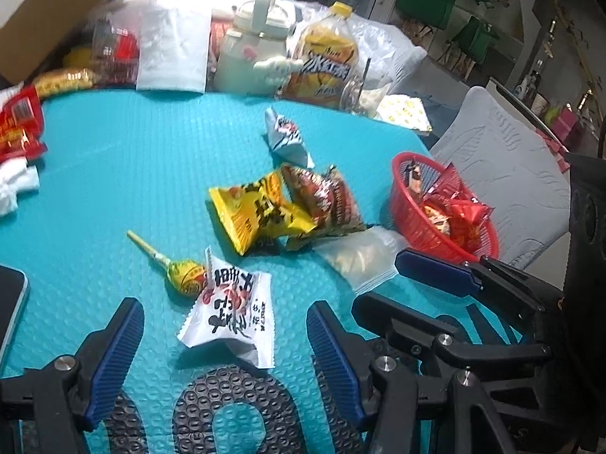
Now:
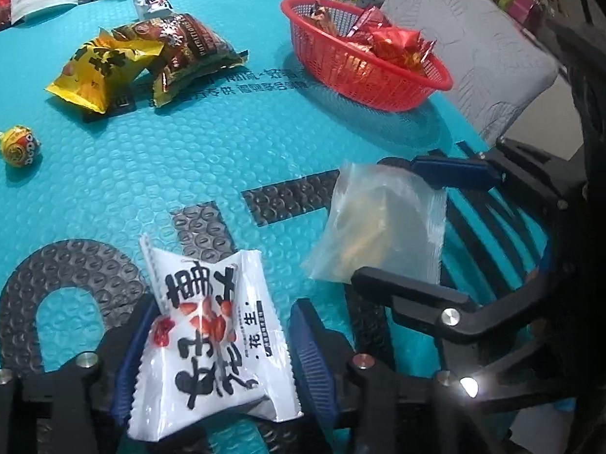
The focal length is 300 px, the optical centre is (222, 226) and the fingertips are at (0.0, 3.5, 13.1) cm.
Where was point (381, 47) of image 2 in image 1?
[455, 218]
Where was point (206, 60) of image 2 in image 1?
[339, 227]
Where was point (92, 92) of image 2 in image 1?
[243, 228]
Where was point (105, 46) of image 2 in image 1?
[273, 199]
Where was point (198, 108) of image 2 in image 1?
[319, 260]
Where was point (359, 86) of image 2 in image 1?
[431, 251]
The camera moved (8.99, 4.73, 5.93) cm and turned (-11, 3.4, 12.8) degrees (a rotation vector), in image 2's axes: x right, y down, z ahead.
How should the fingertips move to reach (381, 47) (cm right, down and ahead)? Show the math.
In image 1: (455, 218)
Lens distortion: too large to triangulate
Depth by eye ≈ 20.9 cm
Right of the camera ≈ 14.4 cm
Down from the camera ≈ -16.4 cm
Offset = (right, down, depth) − fingertips = (14.4, -16.4, 20.9) − (0.0, 3.5, 13.1) = (14.4, -19.9, 7.8) cm
Is that point where the fingertips would close? no
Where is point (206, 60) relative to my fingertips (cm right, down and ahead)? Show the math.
In image 1: (339, 227)
Lens distortion: too large to triangulate
Depth by eye ≈ 19.4 cm
Right of the camera ≈ -1.2 cm
Down from the camera ≈ -12.1 cm
Offset = (right, down, depth) − fingertips = (-1.2, -12.1, 19.4) − (0.0, 3.5, 13.1) = (-1.2, -15.6, 6.3) cm
Is that point where the fingertips would close? no
